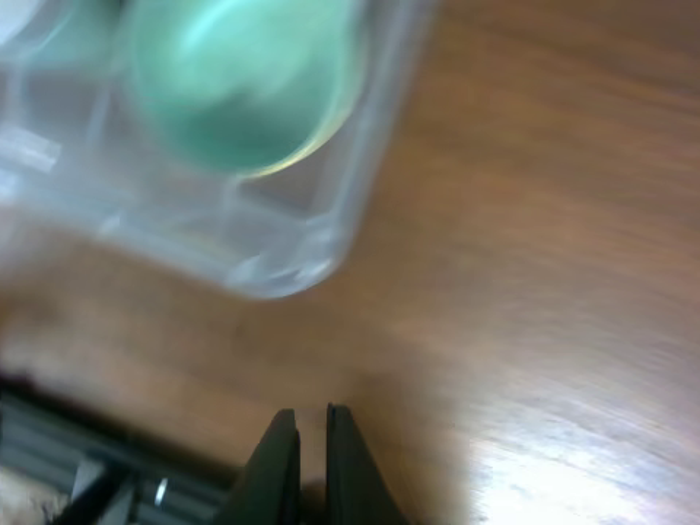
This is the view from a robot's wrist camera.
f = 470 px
Report the depth value at the surface at <658, 229>. (in cm) A rough figure will do. Digits only.
Answer:
29
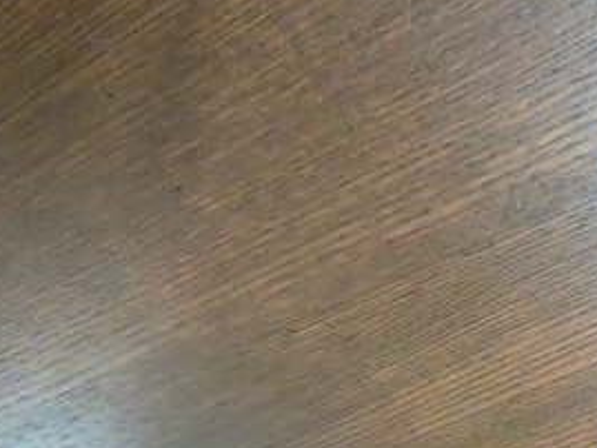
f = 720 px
Report the depth value at the surface at <436, 420>. (in cm) A rough figure will do. Digits only.
Answer:
21
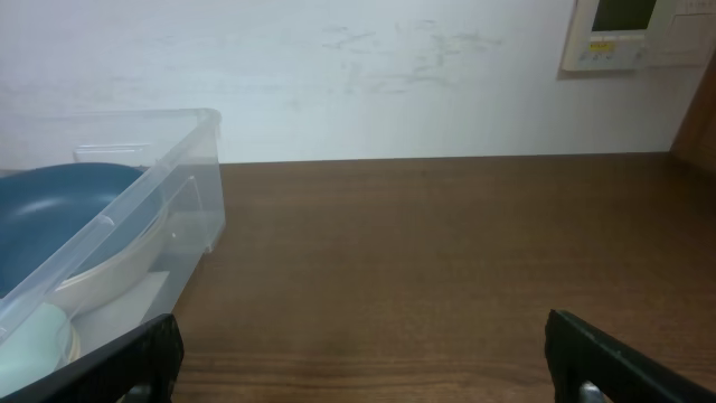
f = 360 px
Report the depth value at the surface at <681, 52>. (in cm) A rough figure will do. Digits only.
Answer:
54
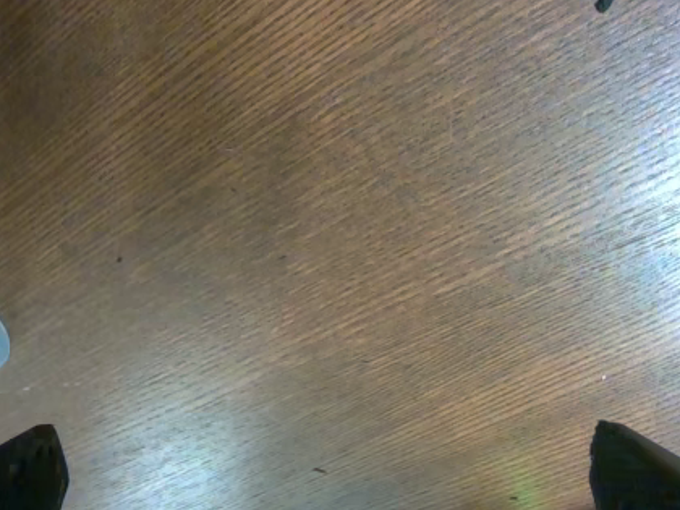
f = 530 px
Report the depth value at the surface at <386, 437>. (in cm) A rough figure will do. Digits only.
Answer:
21
